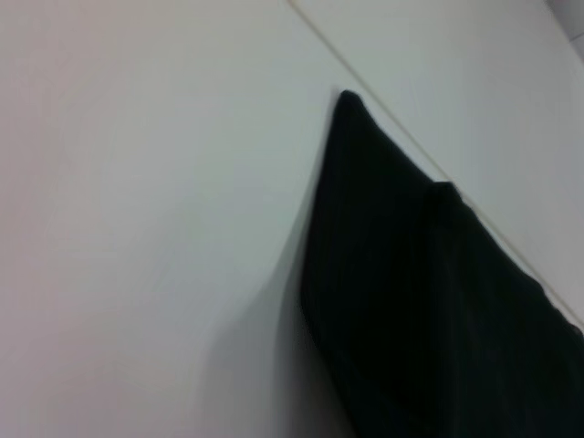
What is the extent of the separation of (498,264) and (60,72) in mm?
286

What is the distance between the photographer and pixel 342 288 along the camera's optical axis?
0.794 ft

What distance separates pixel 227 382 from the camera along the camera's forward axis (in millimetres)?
187

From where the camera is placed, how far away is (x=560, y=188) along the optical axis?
1.798 feet

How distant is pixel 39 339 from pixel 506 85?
50.2cm

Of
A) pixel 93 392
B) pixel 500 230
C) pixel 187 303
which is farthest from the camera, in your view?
pixel 500 230

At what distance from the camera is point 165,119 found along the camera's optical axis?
0.208 metres

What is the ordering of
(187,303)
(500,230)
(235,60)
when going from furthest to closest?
(500,230) > (235,60) > (187,303)

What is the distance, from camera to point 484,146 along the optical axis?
435mm

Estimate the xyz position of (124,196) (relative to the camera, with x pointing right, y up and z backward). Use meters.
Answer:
(-0.053, 0.008, -0.183)

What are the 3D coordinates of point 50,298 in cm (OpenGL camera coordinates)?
(-6.4, -2.1, -15.4)

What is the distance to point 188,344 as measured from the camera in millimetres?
181

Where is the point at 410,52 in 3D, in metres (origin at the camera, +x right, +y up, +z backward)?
(0.087, 0.119, -0.391)

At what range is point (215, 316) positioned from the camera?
7.59 inches

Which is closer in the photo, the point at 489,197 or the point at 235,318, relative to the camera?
the point at 235,318

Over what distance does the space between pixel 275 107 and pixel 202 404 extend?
5.51 inches

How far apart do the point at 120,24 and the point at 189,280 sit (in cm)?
9.9

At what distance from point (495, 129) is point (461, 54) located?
0.069m

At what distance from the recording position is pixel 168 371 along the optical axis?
172mm

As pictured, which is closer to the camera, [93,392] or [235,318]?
[93,392]

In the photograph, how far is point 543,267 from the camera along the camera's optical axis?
0.440m

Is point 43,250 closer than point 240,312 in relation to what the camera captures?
Yes

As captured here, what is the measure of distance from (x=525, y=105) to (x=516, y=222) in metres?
0.180
